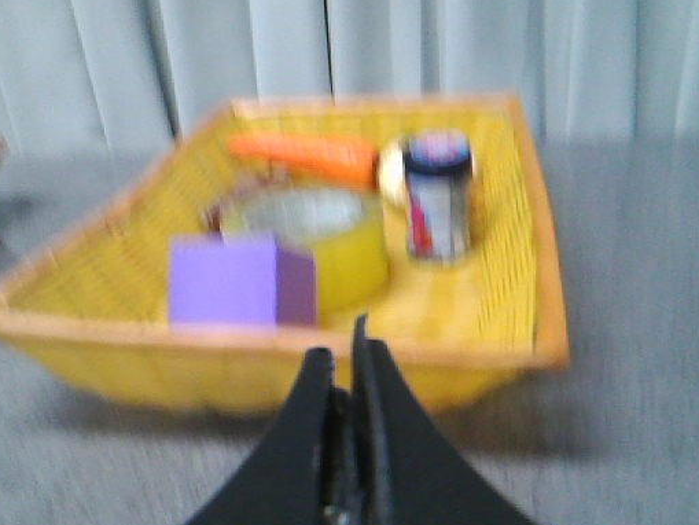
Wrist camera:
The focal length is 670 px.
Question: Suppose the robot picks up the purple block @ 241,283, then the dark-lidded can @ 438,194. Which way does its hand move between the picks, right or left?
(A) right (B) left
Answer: A

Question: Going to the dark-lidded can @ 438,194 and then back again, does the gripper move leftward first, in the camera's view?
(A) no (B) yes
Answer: A

